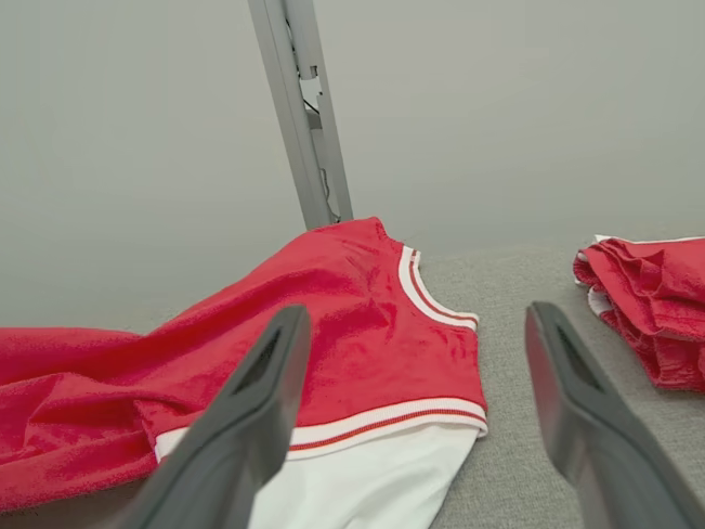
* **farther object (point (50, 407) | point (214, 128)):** point (214, 128)
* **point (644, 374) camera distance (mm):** 265
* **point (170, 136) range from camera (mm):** 685
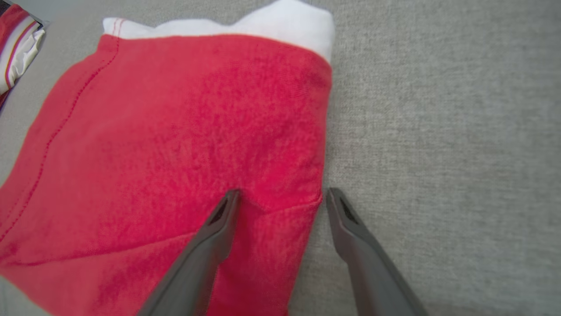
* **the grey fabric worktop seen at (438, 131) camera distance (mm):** 83
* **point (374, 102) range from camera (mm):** 95
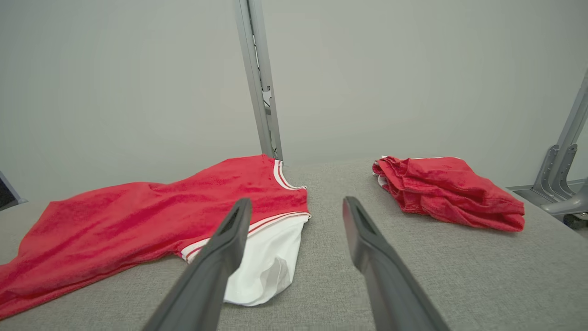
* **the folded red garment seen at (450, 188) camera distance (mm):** 262
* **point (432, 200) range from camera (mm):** 261
